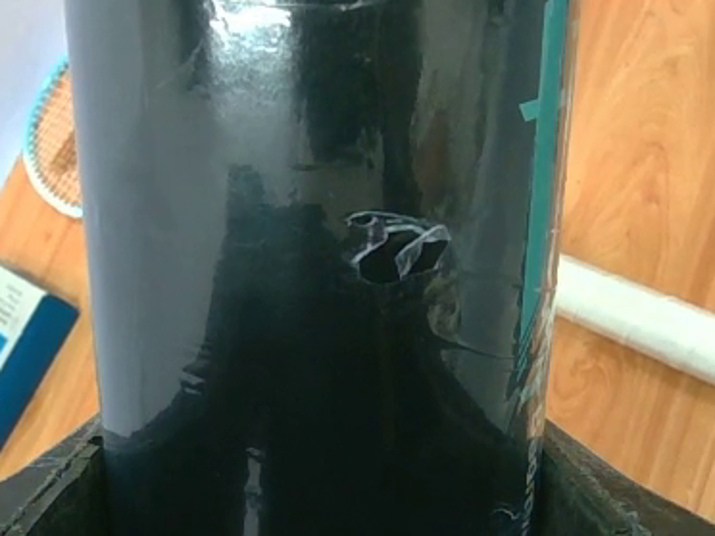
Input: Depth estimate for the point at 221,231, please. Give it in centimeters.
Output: I'd estimate 9.2 cm.
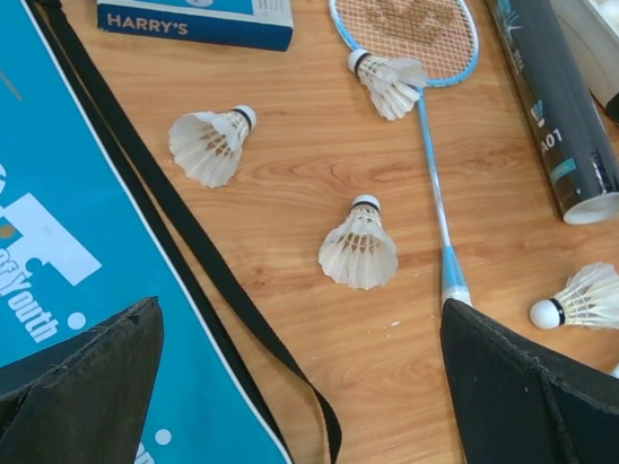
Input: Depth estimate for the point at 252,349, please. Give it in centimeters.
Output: I'd estimate 37.5 cm.
